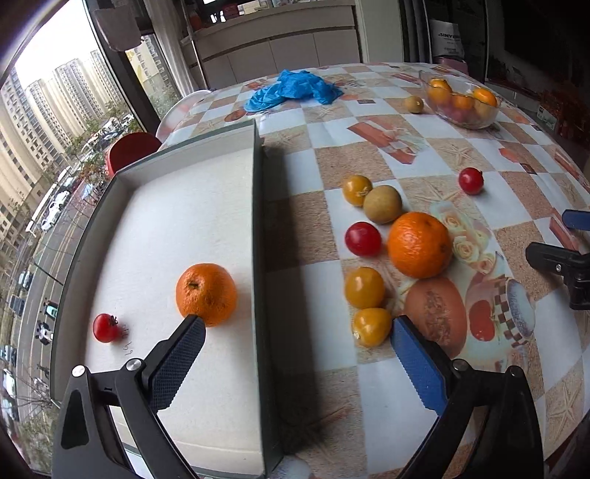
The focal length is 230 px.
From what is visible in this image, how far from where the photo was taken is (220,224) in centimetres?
17.6

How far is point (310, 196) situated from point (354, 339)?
11.3cm

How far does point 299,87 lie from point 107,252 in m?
0.342

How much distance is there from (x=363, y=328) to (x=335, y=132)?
0.212 m

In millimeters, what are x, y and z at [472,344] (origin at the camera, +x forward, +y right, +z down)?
(93, 100, 53)

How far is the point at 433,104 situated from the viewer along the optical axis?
0.205 meters

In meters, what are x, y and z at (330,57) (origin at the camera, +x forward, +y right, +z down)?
(1.077, 0.219, -1.275)

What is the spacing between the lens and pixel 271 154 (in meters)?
0.225

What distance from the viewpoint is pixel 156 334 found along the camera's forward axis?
0.427 ft

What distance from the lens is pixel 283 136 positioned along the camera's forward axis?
0.798 ft

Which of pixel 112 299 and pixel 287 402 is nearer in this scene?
pixel 287 402

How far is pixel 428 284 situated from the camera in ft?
0.393

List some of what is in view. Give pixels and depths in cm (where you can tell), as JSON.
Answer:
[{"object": "red chair", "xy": [133, 151], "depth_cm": 66.1}, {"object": "grey box", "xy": [257, 206]}, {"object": "small red tomato", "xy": [106, 328]}, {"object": "brownish-green fruit", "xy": [382, 205], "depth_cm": 13.4}]

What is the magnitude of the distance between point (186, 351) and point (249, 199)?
133 mm

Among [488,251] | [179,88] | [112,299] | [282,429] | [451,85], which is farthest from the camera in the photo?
[179,88]

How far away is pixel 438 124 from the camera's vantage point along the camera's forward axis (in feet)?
0.695

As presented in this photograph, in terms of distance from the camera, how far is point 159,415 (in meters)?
0.098

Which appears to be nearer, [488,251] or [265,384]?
[265,384]
